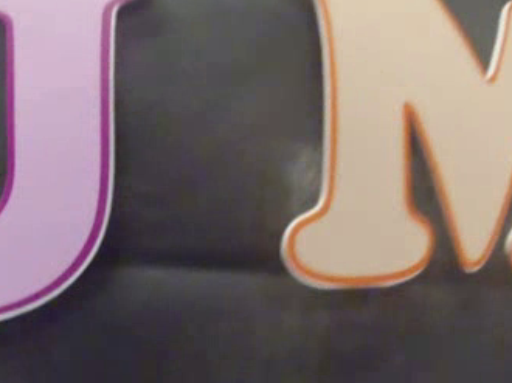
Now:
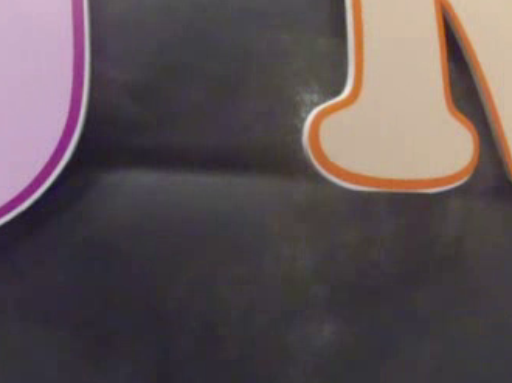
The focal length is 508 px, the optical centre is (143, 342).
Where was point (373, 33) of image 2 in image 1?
[348, 148]
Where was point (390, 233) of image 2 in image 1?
[356, 316]
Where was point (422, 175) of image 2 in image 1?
[381, 272]
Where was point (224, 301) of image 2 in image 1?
[217, 374]
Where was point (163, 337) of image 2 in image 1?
out of view
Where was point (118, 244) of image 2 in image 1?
[132, 325]
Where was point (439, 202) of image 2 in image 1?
[398, 290]
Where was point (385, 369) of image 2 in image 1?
out of view
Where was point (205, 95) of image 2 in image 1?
[207, 204]
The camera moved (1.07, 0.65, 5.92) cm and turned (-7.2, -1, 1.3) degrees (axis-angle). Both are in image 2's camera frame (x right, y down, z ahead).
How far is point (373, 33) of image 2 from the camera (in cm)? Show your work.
Same point in image 1: (348, 148)
Lens distortion: too large to triangulate
Depth by eye ≈ 18.6 cm
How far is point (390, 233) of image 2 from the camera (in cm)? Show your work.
Same point in image 1: (356, 316)
Lens distortion: too large to triangulate
Depth by eye ≈ 25.2 cm
